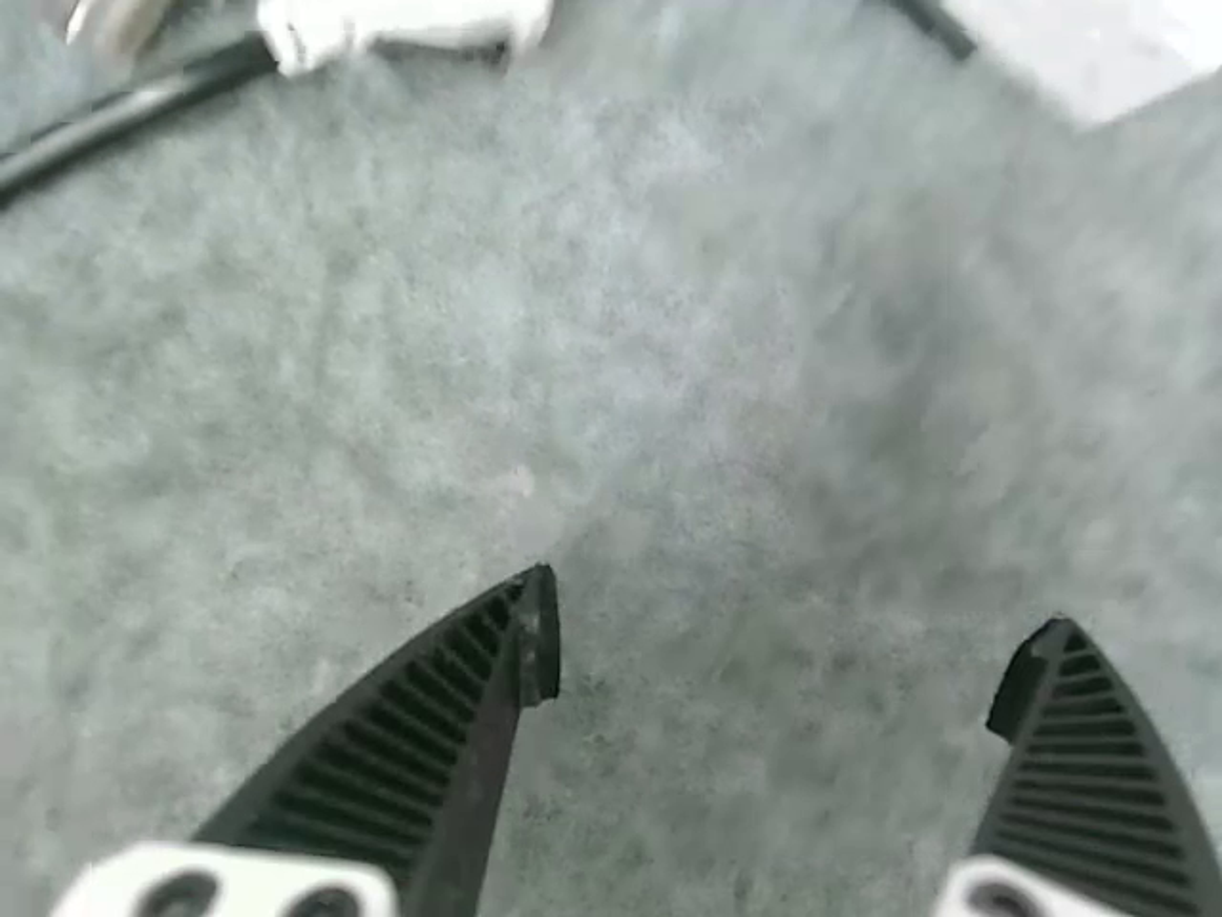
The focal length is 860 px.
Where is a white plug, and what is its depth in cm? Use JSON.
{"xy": [308, 33], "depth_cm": 13.0}
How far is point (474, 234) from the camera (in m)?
0.135
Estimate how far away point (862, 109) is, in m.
0.151
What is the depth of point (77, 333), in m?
0.122
